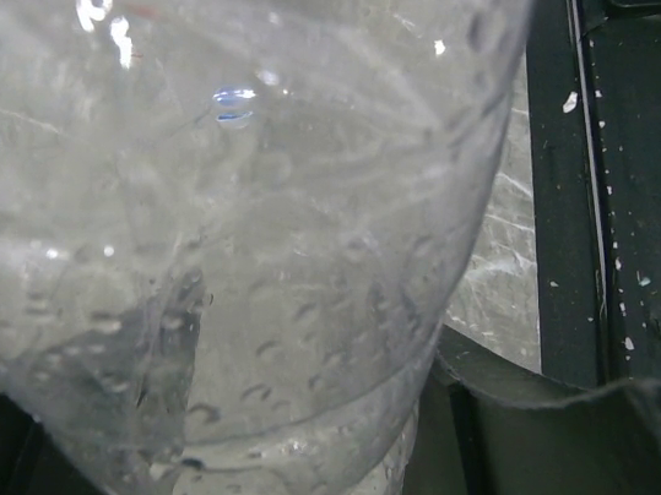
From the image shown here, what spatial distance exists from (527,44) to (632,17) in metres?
0.06

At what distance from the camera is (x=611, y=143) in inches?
10.38

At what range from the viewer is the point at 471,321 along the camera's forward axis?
0.24 m

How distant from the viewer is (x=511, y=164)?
0.888 feet

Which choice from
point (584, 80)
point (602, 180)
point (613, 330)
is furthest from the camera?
point (584, 80)

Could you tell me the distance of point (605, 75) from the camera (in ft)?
0.92

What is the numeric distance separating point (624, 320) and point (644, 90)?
134 mm

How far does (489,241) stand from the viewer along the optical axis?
25.7 cm

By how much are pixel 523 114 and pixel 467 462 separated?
0.25 meters

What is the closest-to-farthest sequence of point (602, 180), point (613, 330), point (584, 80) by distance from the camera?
point (613, 330) → point (602, 180) → point (584, 80)

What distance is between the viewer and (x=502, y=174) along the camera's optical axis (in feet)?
0.88

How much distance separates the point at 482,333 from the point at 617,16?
0.21m

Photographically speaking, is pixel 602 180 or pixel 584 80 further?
pixel 584 80

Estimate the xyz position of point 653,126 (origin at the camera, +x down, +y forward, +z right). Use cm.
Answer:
(-6.5, 26.2, 17.3)

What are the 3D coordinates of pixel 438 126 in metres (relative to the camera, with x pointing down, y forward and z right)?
(-0.068, 0.272, 0.061)

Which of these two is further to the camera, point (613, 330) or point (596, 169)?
point (596, 169)

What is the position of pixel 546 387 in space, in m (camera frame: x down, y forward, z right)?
(0.021, 0.073, 0.032)

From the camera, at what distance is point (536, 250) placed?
25.4 centimetres

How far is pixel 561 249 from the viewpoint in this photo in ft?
0.83

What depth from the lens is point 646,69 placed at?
0.28 meters

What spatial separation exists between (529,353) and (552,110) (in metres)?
0.14

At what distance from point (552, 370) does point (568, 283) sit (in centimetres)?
4.5
